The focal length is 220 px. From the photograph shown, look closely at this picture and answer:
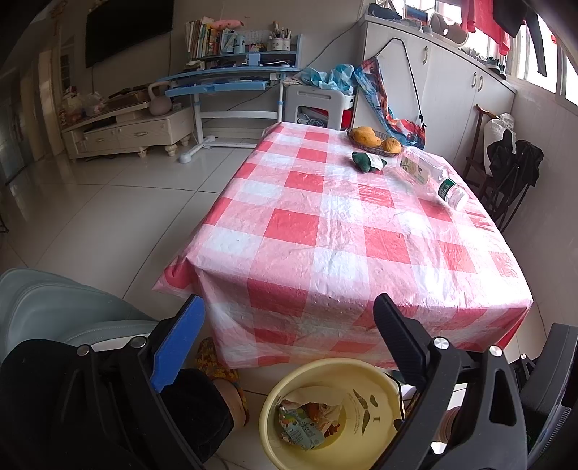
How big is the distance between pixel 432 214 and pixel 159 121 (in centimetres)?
155.1

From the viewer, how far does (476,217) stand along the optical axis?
0.309m

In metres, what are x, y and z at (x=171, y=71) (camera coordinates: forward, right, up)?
(1.204, -0.897, 1.262)

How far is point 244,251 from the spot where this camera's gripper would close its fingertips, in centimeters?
10.0

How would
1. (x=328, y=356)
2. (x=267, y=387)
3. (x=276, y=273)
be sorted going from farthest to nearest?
(x=267, y=387) > (x=328, y=356) > (x=276, y=273)

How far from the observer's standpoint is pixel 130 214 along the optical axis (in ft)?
2.957

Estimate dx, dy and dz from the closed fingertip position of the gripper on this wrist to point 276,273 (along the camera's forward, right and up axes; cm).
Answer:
(7.3, -1.0, 0.0)

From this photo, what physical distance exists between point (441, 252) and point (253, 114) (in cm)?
136.4

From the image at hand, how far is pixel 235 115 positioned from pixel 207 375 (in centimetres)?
141.7

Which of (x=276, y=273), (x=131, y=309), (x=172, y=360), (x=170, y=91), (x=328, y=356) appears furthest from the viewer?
(x=170, y=91)

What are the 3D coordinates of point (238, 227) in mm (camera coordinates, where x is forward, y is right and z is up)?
(244, -54, 8)

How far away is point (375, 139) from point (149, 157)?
157.1 cm

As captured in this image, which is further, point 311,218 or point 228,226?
point 311,218

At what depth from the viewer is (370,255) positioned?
229 millimetres

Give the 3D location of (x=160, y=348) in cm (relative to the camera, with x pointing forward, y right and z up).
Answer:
(6.4, -4.7, -4.2)

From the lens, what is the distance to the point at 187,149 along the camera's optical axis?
1417mm

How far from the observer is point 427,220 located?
28.8 centimetres

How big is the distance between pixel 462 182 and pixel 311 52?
1274 millimetres

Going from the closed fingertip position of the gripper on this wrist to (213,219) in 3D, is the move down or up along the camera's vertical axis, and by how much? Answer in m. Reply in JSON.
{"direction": "up", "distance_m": 0.052}

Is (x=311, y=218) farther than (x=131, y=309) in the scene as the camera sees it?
No

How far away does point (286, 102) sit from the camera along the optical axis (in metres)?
1.167

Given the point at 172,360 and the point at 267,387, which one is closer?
the point at 172,360

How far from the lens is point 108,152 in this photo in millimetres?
1338

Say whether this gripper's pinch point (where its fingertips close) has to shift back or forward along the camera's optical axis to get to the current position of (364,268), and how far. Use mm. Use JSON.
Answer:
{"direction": "forward", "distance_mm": 84}

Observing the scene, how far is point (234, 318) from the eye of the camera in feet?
0.847

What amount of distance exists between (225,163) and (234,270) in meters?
1.226

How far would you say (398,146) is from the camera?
17.48 inches
